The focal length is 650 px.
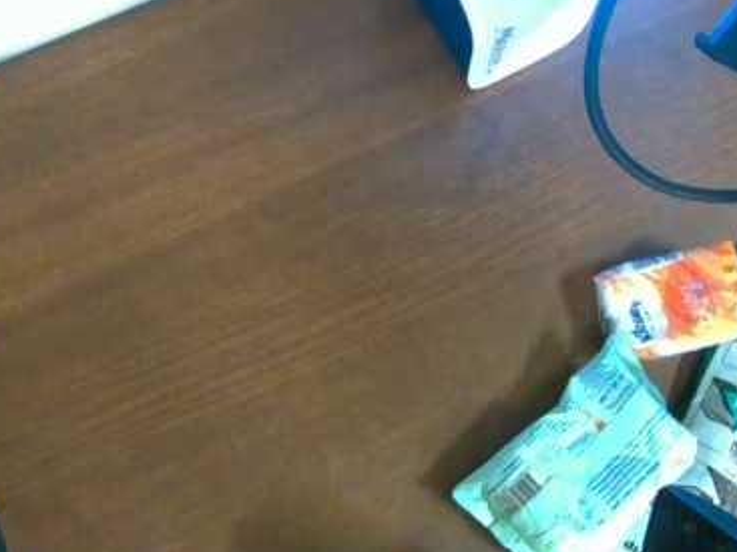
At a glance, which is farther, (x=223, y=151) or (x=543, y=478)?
(x=223, y=151)

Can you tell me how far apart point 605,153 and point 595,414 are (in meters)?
0.17

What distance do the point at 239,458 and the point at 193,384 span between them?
5.0cm

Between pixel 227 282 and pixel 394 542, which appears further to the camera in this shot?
pixel 227 282

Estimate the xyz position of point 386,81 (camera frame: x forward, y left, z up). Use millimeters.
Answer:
(417, -11, 122)

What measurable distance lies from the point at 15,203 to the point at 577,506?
362 millimetres

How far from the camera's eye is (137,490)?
0.35 metres

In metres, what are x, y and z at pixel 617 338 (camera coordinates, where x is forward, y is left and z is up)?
(0.366, -0.136, -0.035)

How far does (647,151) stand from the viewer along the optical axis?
1.379 ft

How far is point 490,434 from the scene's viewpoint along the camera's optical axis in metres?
0.37

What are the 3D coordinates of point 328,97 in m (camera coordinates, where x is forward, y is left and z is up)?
(0.411, 0.026, 0.111)

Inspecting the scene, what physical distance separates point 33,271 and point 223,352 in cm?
12.3

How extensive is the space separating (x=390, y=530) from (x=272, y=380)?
10.7 cm

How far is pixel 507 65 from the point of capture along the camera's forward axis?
0.41m

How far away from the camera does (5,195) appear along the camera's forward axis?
1.250 feet

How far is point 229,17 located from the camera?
16.46 inches

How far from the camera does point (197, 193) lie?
15.39 inches

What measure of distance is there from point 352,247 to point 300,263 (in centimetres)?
3.3

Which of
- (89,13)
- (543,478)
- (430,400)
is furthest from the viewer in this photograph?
(89,13)

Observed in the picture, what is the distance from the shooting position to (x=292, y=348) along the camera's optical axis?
1.232 ft

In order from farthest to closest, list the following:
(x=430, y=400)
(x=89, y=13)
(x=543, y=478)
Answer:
(x=89, y=13), (x=430, y=400), (x=543, y=478)

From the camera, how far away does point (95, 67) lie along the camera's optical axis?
0.40 metres

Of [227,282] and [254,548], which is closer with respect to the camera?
[254,548]
